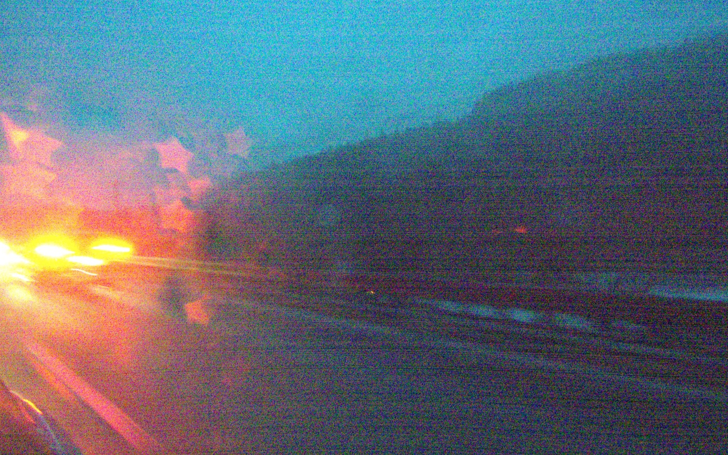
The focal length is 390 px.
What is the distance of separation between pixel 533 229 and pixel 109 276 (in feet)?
60.9

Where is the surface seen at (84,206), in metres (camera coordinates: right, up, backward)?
(-5.54, 0.41, -7.64)

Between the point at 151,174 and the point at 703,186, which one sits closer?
the point at 151,174

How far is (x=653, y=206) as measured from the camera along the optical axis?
256 ft

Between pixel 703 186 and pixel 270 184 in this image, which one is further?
pixel 703 186

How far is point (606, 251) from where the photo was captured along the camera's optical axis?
19396 millimetres

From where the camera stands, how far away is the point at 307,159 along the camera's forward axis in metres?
2.52

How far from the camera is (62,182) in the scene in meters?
3.40

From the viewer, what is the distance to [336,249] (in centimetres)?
3184

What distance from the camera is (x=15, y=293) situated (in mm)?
9838

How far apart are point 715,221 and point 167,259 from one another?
92.0m

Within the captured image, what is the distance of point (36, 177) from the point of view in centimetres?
338

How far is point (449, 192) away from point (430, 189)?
4.23m

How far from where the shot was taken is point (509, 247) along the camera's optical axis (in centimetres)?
2100

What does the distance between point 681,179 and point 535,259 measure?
77.2m

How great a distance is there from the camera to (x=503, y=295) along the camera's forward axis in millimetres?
21757

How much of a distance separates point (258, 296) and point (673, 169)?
284 ft

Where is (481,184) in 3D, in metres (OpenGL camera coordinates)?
(17.16, 6.15, -57.83)

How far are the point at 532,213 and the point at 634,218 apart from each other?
21595 mm

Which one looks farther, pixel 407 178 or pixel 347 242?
pixel 407 178

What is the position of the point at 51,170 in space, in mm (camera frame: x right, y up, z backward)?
(-2802, 496, -3452)

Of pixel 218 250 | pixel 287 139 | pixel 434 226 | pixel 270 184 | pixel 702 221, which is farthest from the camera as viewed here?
pixel 702 221

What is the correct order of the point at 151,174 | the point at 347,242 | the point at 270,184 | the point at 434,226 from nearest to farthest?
1. the point at 270,184
2. the point at 151,174
3. the point at 347,242
4. the point at 434,226
